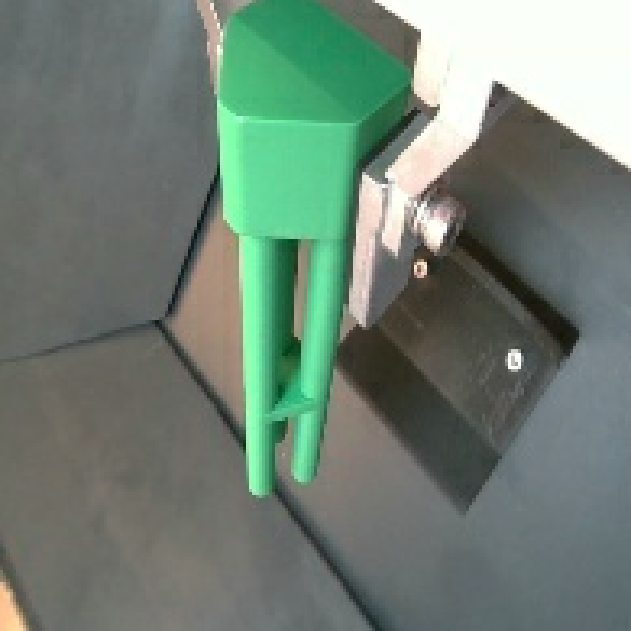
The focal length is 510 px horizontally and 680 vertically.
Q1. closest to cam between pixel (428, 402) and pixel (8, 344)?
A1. pixel (428, 402)

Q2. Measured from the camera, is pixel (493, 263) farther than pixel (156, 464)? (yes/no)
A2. no

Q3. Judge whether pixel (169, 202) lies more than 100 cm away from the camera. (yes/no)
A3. no

